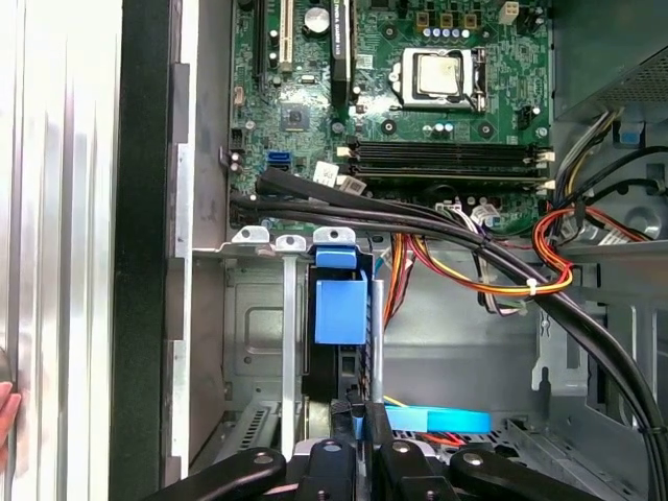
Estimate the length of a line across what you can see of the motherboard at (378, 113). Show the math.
Physical size ≈ 24.8 cm
Opposite edges: (231, 113), (550, 113)
Apparent size = 550 - 231 = 319 px
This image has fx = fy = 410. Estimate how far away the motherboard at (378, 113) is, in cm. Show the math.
Depth = focal length · physical size / apparent size = 410 · 24.8 / 319 = 31.9 cm
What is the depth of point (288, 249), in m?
0.170
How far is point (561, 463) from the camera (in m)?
0.248
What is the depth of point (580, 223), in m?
0.277
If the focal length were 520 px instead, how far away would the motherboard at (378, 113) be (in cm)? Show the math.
Depth = focal length · physical size / apparent size = 520 · 24.8 / 319 = 40.4 cm
